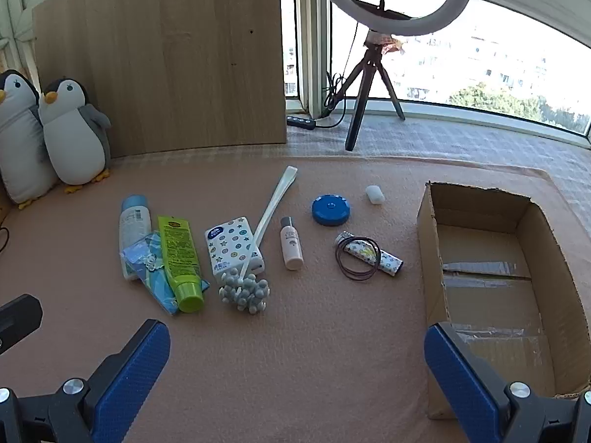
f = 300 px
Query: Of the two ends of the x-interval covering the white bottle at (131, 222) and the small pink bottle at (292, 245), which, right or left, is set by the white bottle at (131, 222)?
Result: left
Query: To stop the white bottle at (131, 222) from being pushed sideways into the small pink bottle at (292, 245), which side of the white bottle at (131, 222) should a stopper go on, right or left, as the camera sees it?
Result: right
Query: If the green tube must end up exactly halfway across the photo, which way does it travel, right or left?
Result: right
